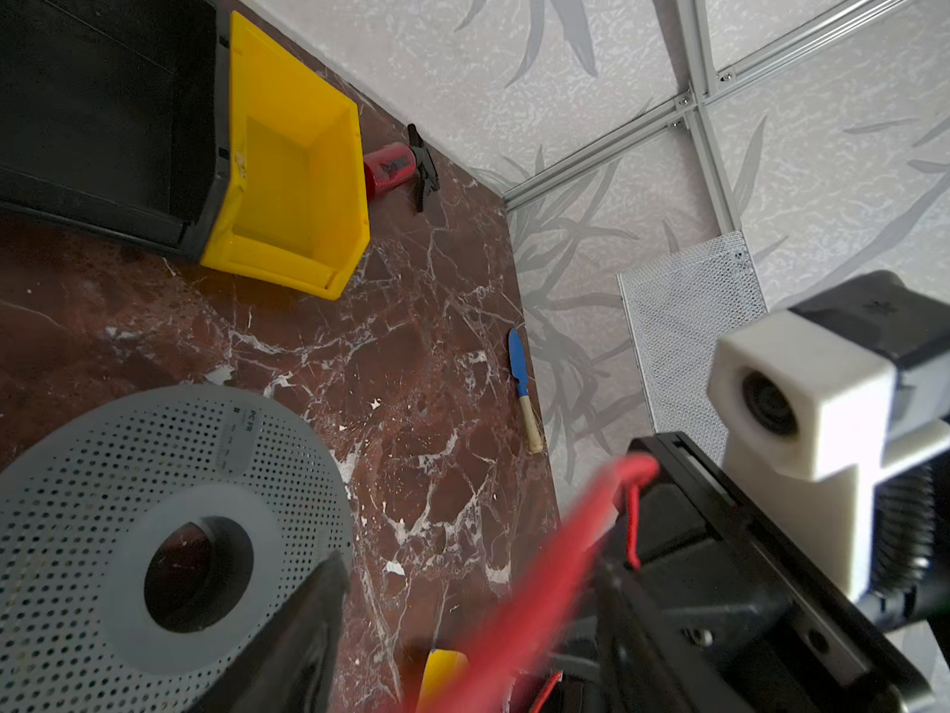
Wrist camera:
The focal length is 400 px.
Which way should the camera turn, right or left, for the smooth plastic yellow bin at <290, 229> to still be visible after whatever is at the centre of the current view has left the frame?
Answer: Left.
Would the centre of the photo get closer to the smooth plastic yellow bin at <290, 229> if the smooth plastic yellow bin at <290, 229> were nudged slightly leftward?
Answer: No.
